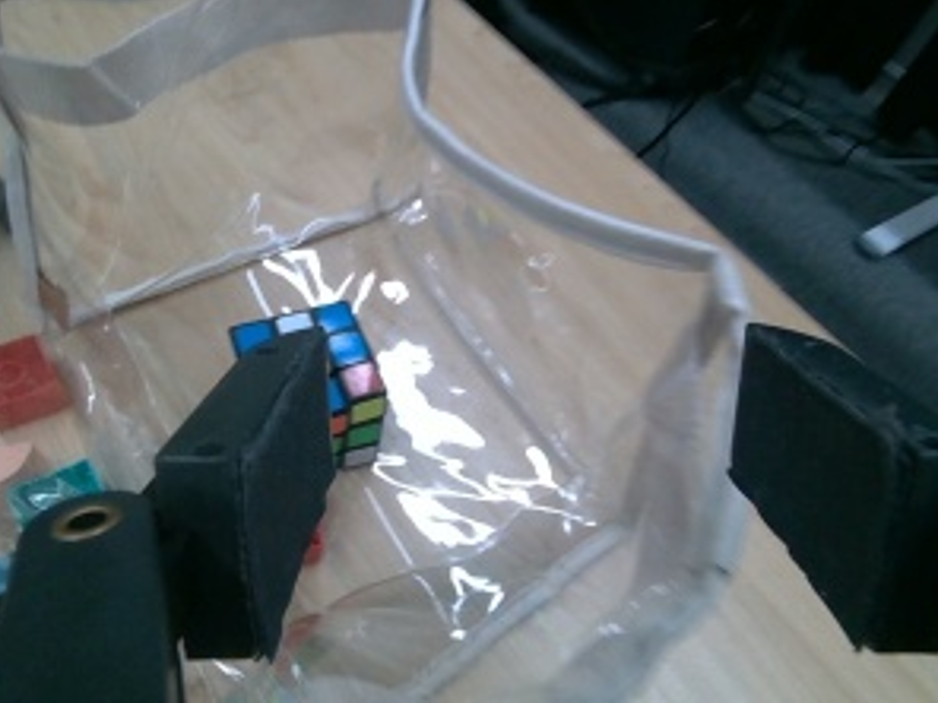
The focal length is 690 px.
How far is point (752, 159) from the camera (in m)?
1.68
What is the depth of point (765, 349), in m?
0.09
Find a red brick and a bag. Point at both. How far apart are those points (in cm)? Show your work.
Red brick: at (11, 381), depth ≈ 30.3 cm
Bag: at (565, 261), depth ≈ 44.2 cm
Difference across the image ≈ 27.1 cm
Depth difference = 44.2 - 30.3 = 13.9 cm
Total distance = √(difference across the image² + depth difference²) = √(27.1² + 13.9²) = 30.5 cm
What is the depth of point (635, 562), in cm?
33.3
